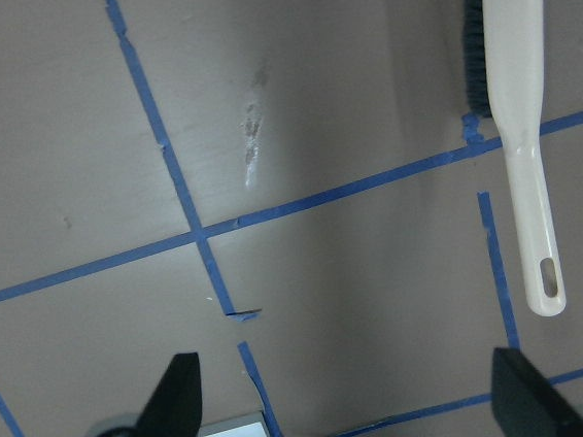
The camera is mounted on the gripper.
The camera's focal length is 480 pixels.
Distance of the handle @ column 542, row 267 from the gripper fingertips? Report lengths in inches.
About 9.3 in.
